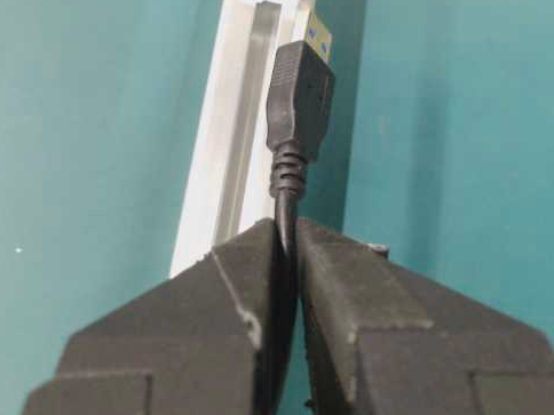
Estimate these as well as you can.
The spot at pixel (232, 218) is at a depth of 22.0 centimetres.
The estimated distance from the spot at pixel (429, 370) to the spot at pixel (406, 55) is 21.3 centimetres.
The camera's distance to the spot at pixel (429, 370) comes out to 7.4 centimetres.
